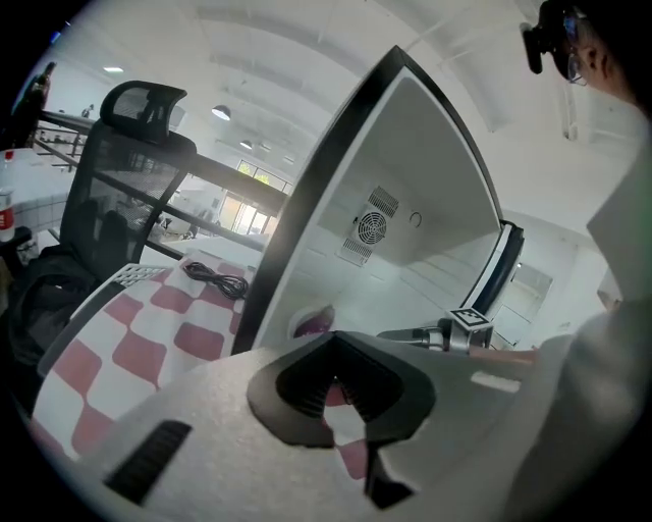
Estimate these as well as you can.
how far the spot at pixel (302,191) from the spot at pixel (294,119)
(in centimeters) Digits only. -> 420.6
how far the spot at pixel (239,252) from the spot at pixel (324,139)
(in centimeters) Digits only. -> 61.6
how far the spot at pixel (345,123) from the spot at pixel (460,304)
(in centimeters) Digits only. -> 41.7
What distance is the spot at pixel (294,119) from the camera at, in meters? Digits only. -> 2.784
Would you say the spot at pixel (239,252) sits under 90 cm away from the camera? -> yes
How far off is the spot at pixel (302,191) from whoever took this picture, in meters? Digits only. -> 0.120
